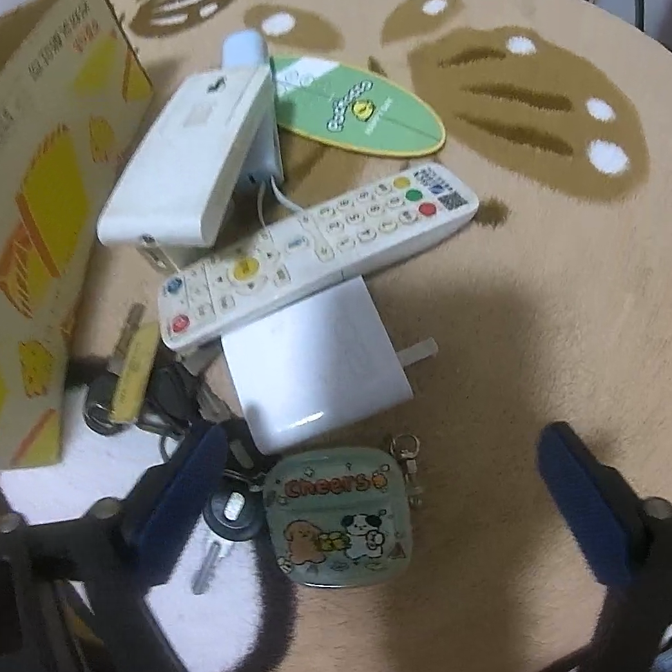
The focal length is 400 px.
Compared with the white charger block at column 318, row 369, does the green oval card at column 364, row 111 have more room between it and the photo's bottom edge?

Yes

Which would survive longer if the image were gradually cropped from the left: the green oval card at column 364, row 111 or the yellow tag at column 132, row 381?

The green oval card

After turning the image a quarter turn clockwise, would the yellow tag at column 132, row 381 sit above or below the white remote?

Above

